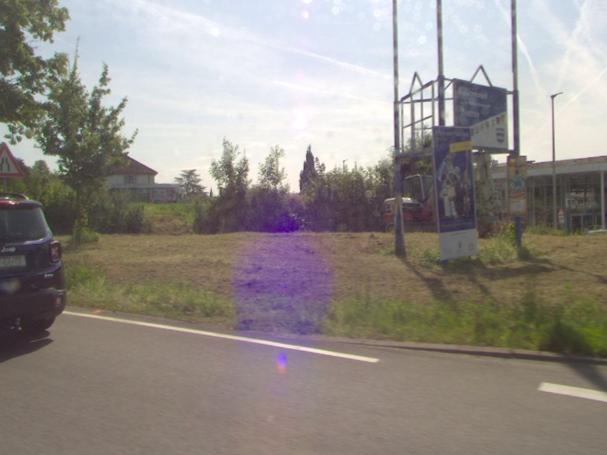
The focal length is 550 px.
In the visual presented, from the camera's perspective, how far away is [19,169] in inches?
480

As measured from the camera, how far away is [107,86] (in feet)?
66.1

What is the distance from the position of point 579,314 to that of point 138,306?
5.81 m

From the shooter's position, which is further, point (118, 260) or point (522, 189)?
point (522, 189)

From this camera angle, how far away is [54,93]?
2098 centimetres

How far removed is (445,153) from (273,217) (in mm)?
16363

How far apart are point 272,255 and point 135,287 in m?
6.01

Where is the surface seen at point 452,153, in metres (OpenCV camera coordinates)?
(3.53, -1.70, 13.10)

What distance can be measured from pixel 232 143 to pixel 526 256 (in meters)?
19.0

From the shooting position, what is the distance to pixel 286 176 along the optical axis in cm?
2922

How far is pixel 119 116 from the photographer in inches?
768

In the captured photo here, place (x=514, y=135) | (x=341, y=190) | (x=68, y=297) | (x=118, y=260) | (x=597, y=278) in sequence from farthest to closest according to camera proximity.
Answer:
(x=341, y=190) → (x=514, y=135) → (x=118, y=260) → (x=597, y=278) → (x=68, y=297)

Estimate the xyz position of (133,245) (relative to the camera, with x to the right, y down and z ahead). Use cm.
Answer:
(-542, 55, 1742)

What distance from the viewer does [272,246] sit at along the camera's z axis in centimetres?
1634

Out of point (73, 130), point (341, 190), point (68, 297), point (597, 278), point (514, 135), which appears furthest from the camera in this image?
point (341, 190)

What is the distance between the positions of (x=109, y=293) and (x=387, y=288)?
471cm

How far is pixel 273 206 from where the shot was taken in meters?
28.7

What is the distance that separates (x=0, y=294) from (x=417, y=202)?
19565 millimetres

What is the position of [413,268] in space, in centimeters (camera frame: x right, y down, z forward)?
(255, 90, 1293)

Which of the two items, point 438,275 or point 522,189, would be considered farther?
point 522,189

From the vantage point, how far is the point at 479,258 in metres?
14.0

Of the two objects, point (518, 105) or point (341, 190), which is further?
point (341, 190)

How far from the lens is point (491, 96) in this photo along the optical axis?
14.2 m
